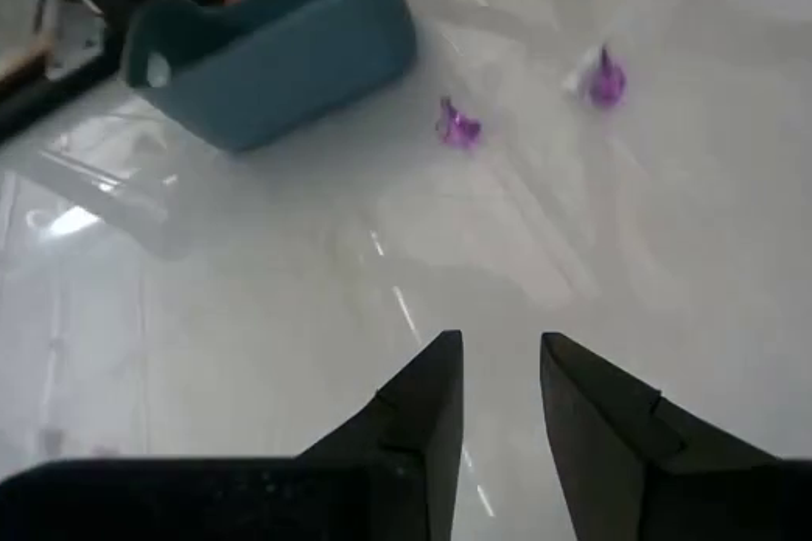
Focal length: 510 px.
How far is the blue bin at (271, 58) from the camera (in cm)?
26.0
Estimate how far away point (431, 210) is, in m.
0.228
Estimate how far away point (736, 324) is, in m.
0.163
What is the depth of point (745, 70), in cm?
21.1
